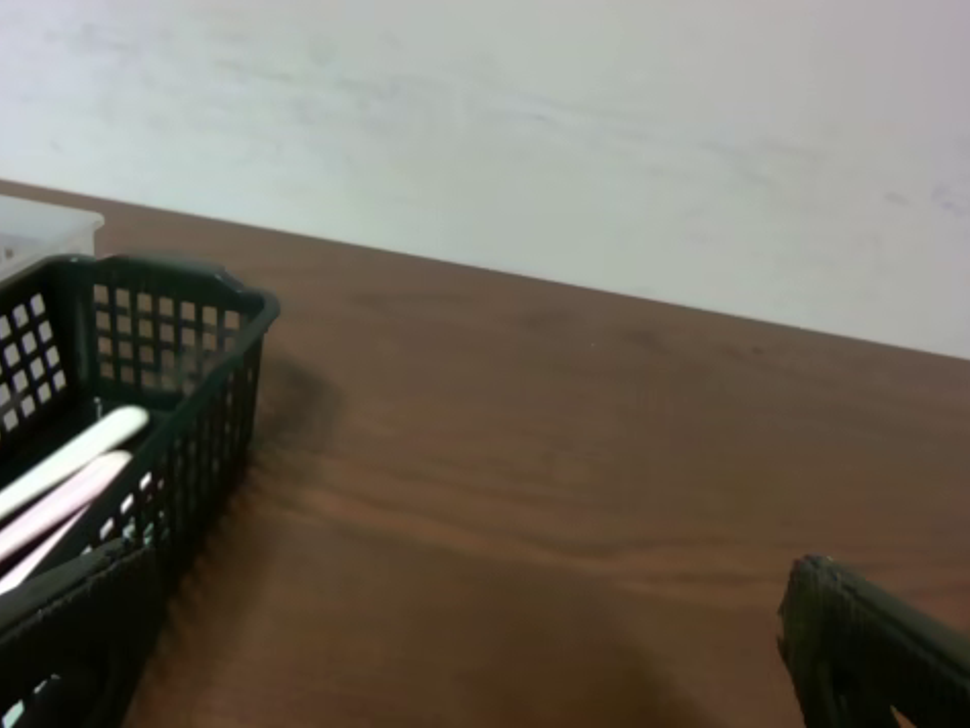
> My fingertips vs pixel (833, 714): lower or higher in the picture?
higher
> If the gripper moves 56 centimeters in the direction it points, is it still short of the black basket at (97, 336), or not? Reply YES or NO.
NO
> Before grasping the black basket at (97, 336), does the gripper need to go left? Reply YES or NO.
YES
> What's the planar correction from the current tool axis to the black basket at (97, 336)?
20.1 centimeters to the left, 6.6 centimeters down
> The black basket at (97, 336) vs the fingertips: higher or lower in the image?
higher
